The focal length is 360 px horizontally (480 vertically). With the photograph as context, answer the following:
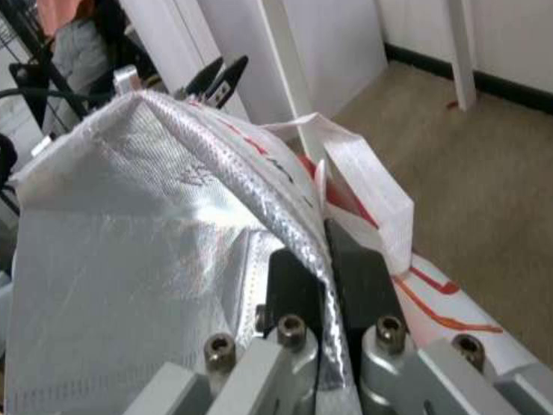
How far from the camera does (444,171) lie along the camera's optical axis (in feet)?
3.38

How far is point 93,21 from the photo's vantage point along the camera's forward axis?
181.5cm

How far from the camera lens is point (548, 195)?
2.714 feet

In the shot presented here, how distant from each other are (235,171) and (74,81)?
1.94 m

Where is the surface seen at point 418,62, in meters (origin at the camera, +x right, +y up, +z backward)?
(0.538, 0.411, -1.367)

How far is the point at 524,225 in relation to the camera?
2.667ft

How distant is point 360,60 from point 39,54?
157.4 cm

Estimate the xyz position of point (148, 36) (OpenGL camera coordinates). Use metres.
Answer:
(-0.463, 0.461, -1.334)

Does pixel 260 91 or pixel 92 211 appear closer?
pixel 92 211

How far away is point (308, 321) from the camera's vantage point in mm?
103

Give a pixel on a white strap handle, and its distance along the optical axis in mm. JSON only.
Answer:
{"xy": [369, 182], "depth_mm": 203}

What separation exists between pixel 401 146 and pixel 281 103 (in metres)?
0.50

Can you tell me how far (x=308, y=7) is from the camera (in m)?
1.30

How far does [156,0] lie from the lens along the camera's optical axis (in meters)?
1.17

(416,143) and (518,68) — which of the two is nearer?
(518,68)

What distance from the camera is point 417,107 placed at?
4.109ft

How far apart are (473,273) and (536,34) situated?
0.50 m

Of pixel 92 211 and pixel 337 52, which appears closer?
pixel 92 211
